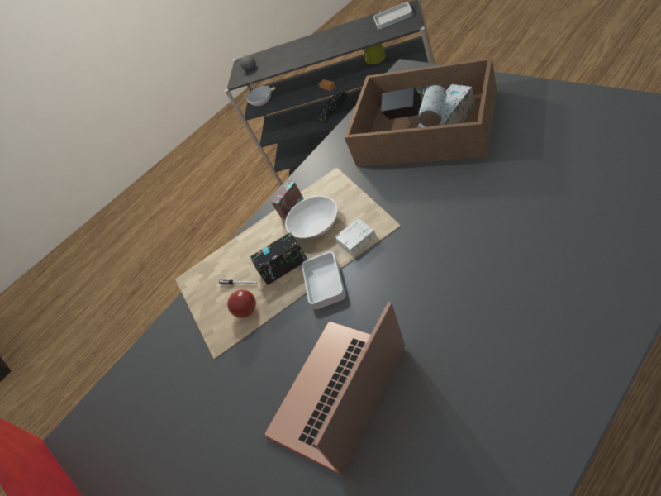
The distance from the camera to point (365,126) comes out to 1.75 meters.
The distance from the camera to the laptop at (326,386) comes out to 1.25 meters.
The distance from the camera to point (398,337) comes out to 1.19 meters.
